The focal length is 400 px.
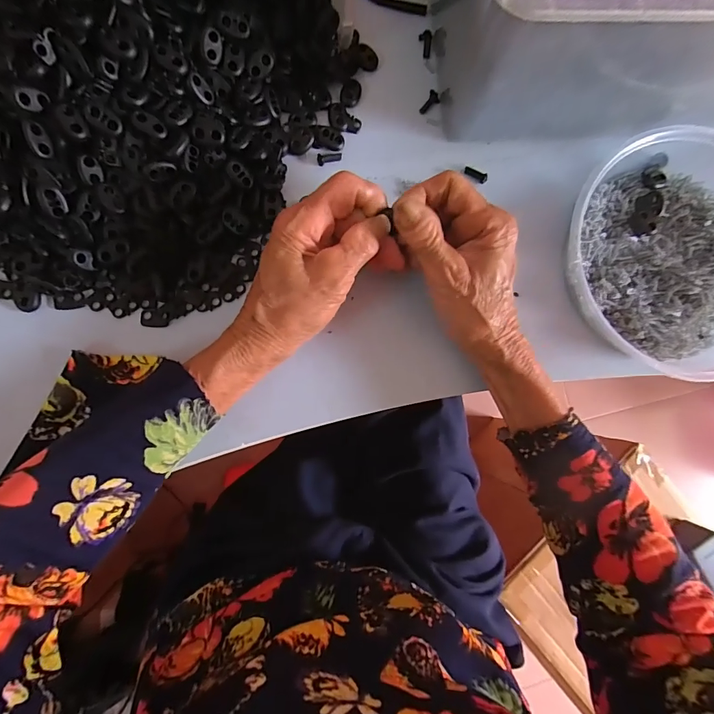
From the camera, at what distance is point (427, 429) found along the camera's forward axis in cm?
41.4

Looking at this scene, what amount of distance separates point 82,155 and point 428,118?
252 millimetres

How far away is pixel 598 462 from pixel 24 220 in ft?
1.303

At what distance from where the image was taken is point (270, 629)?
31.8cm

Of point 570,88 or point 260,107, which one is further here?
point 260,107

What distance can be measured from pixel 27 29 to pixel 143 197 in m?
0.097

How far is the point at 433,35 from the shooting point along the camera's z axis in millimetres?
323

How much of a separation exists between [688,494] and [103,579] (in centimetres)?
166.7

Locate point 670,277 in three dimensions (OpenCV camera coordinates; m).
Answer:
(0.249, -0.063, 0.316)

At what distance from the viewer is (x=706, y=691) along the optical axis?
0.218 metres

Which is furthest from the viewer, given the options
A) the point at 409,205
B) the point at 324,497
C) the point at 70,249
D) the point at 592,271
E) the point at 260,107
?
the point at 324,497

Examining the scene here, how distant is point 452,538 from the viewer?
1.333 feet

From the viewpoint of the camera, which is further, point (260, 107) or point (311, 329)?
point (260, 107)

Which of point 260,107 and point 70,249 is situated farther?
point 260,107

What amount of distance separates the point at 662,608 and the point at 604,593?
30mm

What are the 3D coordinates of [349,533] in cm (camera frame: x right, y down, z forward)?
(-0.8, 17.7, 39.7)

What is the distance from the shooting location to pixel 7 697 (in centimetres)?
17.5

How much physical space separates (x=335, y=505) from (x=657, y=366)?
1.041 ft

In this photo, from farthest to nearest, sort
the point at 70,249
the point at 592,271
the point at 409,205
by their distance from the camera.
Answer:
the point at 592,271 → the point at 70,249 → the point at 409,205

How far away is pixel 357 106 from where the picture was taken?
0.314 m

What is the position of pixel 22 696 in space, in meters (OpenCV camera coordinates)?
(-0.151, 0.153, 0.179)

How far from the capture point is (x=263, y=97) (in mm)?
283

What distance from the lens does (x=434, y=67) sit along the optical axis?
327mm
